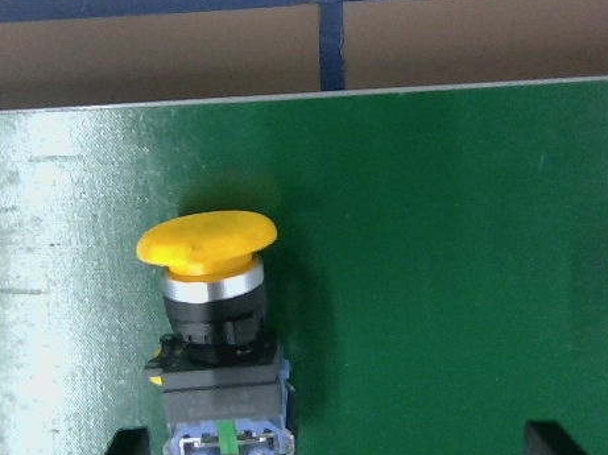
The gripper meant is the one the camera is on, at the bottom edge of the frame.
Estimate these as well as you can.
Input: Would you need to slide right to line up with the yellow button at (207, 245)? True or false?
Output: False.
Input: Along the approach direction, how far is the yellow button at (207, 245) past the fingertips?
Output: 15mm.
Input: For the yellow button at (207, 245), give the up-or-down offset from the gripper's boresight in the wrist image.
Output: 48mm up.
